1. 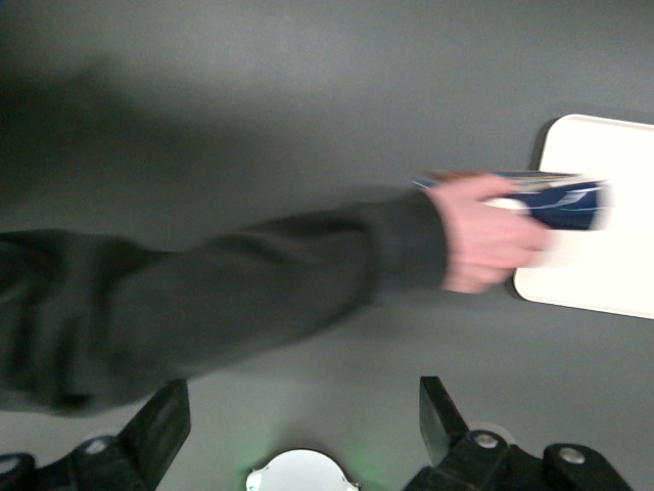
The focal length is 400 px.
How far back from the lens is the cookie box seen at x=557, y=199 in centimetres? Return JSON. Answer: {"estimate_cm": 34.5}
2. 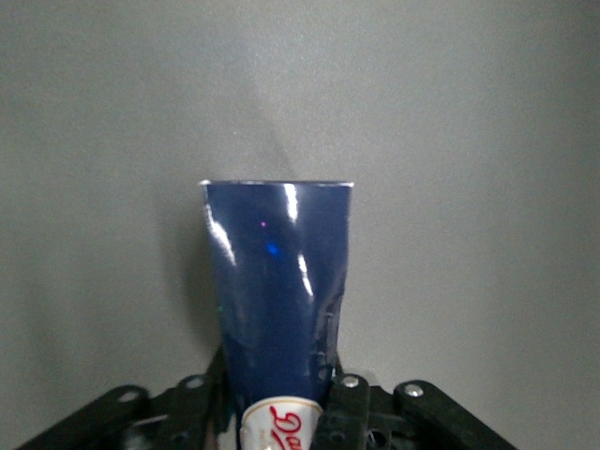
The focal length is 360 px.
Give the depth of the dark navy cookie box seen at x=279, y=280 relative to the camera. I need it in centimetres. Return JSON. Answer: {"estimate_cm": 10.8}
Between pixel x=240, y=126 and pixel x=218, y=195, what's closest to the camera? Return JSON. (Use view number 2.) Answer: {"estimate": "pixel x=218, y=195"}
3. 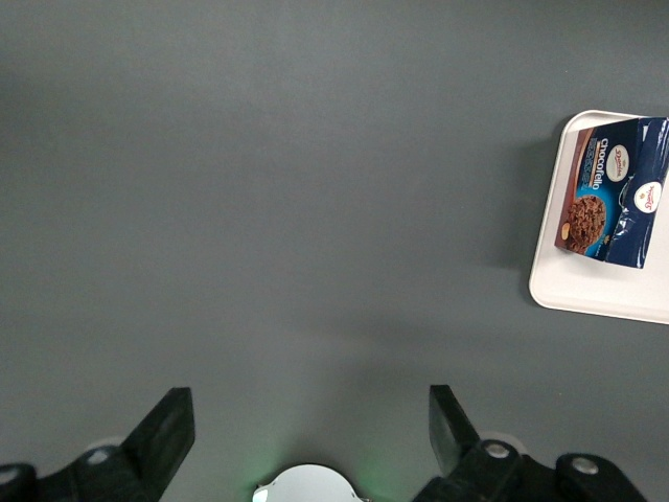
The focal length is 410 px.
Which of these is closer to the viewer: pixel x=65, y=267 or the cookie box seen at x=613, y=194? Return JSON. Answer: {"estimate": "cookie box seen at x=613, y=194"}
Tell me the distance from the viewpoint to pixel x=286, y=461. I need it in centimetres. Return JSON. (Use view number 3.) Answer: {"estimate_cm": 65.9}
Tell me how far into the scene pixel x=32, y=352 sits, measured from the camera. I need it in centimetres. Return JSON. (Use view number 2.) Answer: {"estimate_cm": 19.2}
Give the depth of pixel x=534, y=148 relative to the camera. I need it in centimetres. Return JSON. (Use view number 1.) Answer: {"estimate_cm": 41.8}
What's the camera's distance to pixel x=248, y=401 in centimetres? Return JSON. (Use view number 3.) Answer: {"estimate_cm": 63.5}
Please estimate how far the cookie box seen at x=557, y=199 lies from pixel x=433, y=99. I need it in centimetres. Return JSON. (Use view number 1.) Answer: {"estimate_cm": 15.6}
